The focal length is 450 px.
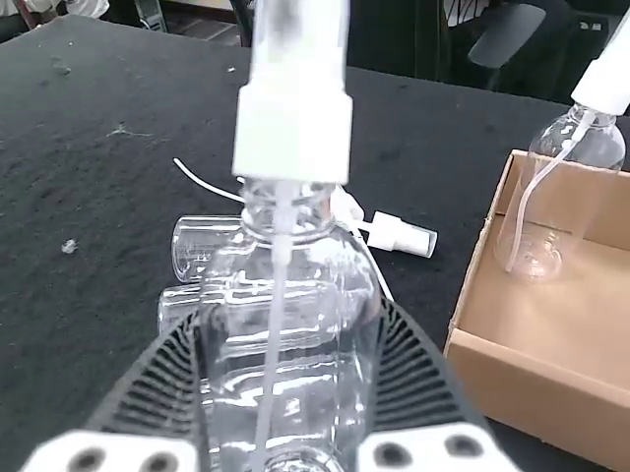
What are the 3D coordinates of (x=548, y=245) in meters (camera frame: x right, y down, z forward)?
(0.151, 0.009, 0.283)

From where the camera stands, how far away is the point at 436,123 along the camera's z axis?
0.442 m

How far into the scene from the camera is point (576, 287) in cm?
29.3

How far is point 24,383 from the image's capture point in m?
0.262

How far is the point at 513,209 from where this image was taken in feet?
0.943

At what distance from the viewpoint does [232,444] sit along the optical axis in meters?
0.112

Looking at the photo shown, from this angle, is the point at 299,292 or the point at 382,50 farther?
the point at 382,50

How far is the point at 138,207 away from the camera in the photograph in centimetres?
37.0

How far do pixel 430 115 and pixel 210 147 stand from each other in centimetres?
22.2

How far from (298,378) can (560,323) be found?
230 millimetres

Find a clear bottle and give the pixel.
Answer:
(282,295)

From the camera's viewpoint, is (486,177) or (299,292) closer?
(299,292)

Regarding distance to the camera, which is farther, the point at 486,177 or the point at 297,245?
the point at 486,177

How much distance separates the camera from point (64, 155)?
1.421 ft

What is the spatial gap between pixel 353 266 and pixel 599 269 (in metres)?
0.267

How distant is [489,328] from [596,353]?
0.059 m

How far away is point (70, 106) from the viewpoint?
505 mm

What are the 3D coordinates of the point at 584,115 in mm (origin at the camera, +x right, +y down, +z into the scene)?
(138, -58, 225)
